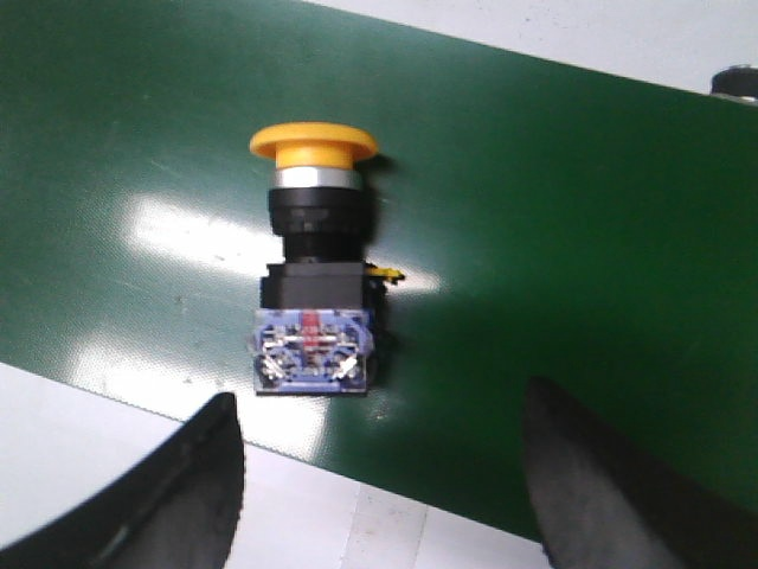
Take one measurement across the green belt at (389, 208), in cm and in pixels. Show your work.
Real size ~ 14.8 cm
Opposite edges: (329, 470), (430, 33)
Size in the image = sqrt((430 - 329)**2 + (470 - 33)**2) = 449 px
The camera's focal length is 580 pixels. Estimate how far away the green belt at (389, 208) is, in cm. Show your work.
Depth = focal length * real size / size in the image = 580 * 14.8 / 449 = 19.1 cm
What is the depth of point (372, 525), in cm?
25.7
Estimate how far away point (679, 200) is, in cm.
18.5
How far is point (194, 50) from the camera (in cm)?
20.4
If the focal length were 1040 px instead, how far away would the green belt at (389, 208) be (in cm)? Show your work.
Depth = focal length * real size / size in the image = 1040 * 14.8 / 449 = 34.3 cm
